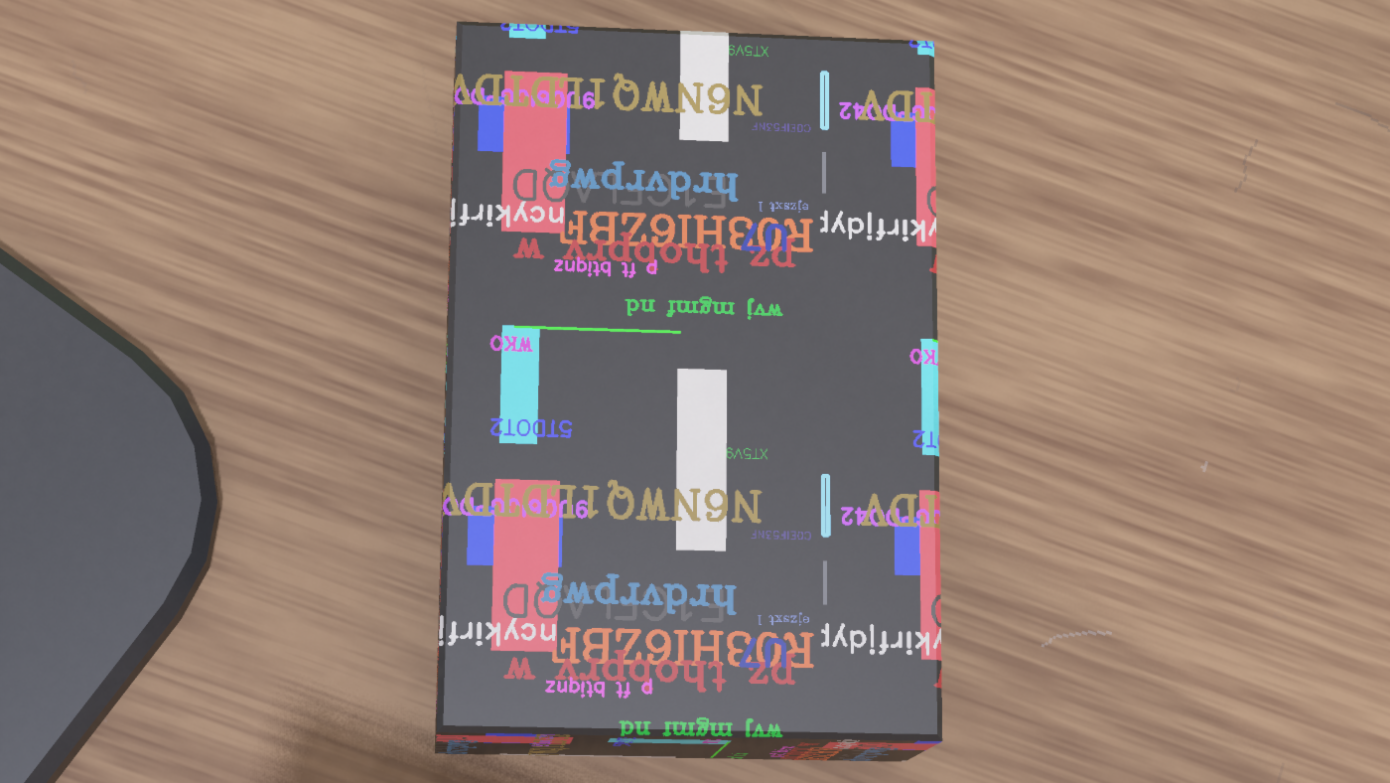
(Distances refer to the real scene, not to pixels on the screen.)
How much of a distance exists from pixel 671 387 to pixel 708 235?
0.069ft

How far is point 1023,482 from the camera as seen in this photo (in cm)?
39.4

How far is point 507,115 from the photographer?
0.367m

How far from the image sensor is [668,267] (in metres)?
0.365

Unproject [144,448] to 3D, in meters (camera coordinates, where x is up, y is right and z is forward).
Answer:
(-0.008, -0.073, 0.372)

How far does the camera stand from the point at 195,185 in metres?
0.391

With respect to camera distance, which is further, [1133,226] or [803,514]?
[1133,226]

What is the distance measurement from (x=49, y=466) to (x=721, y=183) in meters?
0.097

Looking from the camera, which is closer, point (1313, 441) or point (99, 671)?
point (99, 671)

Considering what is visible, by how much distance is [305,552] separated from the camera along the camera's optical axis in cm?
38.1

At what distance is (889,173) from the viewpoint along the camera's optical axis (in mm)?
371

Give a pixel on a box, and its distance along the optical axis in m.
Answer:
(690,397), 0.361 m

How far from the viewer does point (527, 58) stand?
36.9cm

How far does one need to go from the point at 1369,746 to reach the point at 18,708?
0.606 feet

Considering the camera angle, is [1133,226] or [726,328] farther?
[1133,226]

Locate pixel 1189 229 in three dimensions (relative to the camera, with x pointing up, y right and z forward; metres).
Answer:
(0.024, 0.072, 0.405)

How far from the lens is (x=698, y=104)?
14.57 inches

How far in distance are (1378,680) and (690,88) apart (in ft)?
0.420
